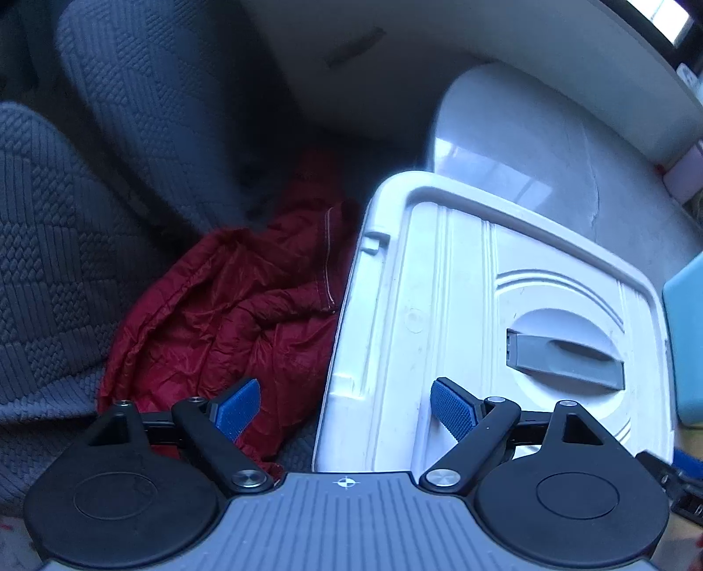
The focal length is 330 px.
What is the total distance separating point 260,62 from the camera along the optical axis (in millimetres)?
476

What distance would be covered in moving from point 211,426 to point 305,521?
43mm

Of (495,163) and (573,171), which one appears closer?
(495,163)

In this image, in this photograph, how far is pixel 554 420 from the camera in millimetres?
78

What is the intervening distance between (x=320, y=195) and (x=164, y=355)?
1.165 feet

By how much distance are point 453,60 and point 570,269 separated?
489 mm

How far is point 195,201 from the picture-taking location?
38.7cm

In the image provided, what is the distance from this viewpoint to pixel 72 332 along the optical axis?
0.857ft

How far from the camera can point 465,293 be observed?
0.171 metres

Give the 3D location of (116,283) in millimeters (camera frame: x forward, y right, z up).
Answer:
(321, -278, 24)

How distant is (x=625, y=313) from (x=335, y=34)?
0.613 m

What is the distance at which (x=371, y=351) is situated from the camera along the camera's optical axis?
0.474 ft

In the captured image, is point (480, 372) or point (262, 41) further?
point (262, 41)

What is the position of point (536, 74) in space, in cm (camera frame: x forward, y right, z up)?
(42.2, 35.2, 42.8)

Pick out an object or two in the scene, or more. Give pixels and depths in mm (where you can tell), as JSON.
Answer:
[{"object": "grey recessed handle", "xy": [567, 360], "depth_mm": 174}, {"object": "red jacket", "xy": [228, 320], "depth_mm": 389}, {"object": "pink container", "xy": [683, 175]}, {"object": "white plastic lid", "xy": [439, 307], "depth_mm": 163}]

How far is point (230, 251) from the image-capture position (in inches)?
16.51

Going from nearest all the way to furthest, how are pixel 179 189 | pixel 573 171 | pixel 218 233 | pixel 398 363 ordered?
pixel 398 363 → pixel 573 171 → pixel 179 189 → pixel 218 233

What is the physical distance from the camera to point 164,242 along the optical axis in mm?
381
